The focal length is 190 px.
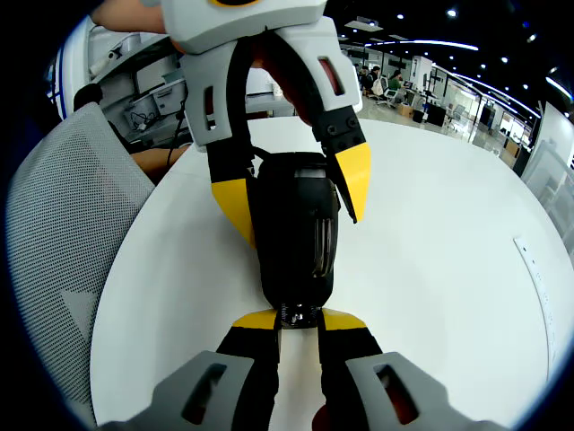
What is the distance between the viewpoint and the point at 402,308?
119mm

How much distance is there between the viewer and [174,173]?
264mm

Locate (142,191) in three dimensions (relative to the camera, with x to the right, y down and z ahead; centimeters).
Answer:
(-24.1, -4.5, 22.8)

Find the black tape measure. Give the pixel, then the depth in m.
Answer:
(296,233), 0.096 m

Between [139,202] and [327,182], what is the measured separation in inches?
11.23

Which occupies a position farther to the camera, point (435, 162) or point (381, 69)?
point (381, 69)

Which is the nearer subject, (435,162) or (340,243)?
(340,243)

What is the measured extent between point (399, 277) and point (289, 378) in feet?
0.378

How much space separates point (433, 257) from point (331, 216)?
0.439ft

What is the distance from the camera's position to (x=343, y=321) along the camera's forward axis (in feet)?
0.288

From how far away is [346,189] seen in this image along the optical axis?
0.353 ft

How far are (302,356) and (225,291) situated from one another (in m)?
0.075

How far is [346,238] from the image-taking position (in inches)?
6.63

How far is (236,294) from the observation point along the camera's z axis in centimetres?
13.3

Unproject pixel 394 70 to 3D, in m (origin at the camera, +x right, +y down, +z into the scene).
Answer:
(2.836, -4.267, 3.585)

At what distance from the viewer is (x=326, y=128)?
94 millimetres

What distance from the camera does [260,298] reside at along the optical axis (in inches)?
5.15

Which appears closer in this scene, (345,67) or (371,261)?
(345,67)
